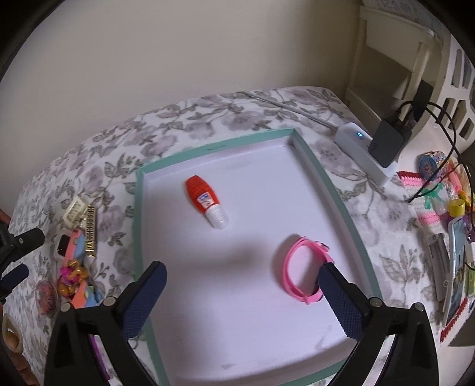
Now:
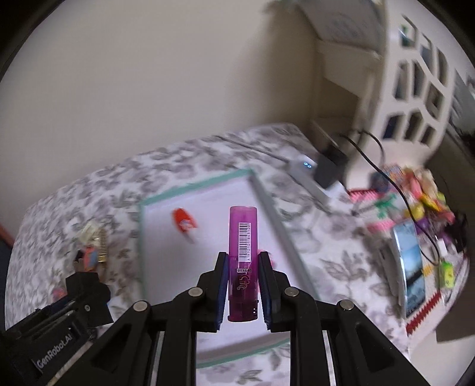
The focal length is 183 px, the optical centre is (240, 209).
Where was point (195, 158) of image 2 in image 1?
[214, 115]
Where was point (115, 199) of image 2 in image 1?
[110, 167]
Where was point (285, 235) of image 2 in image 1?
[345, 221]
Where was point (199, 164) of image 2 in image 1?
[219, 121]
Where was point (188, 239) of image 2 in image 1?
[209, 221]
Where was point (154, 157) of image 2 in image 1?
[162, 115]
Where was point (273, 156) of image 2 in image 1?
[314, 119]
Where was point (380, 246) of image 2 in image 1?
[431, 243]
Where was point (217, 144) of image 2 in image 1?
[242, 100]
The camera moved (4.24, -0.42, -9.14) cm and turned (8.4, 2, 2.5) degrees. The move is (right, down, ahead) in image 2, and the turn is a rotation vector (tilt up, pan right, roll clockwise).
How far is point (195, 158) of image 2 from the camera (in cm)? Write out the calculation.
Same point in image 1: (214, 115)
Lens distortion: too large to triangulate
Depth ≈ 42.7 cm
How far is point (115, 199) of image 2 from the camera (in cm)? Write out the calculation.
Same point in image 1: (110, 167)
Lens distortion: too large to triangulate
Depth ≈ 37.0 cm
